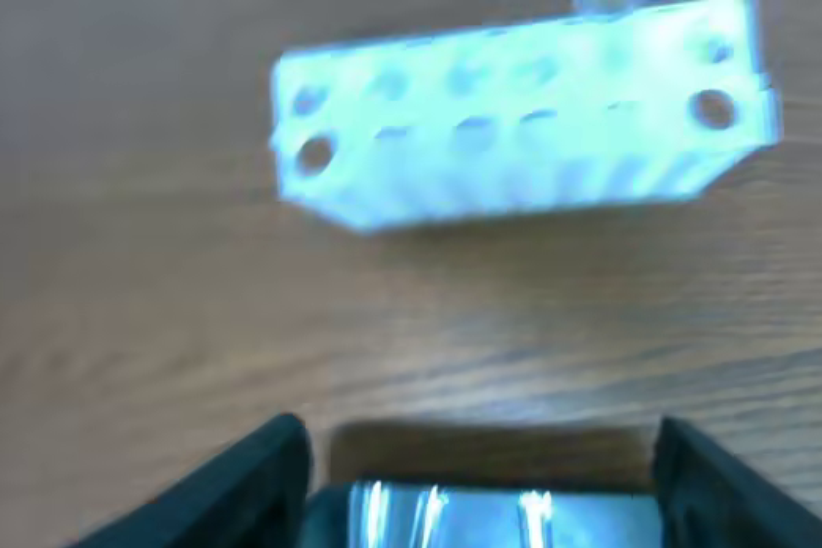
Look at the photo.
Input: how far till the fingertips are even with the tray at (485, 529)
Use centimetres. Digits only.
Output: 10.1
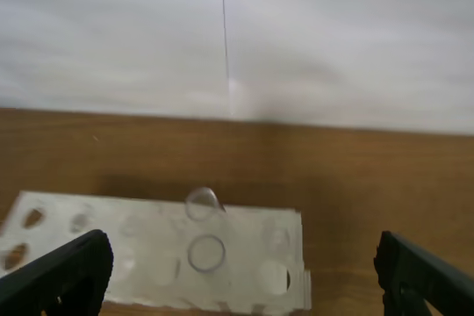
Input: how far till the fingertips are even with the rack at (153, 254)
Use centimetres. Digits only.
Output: 4.5
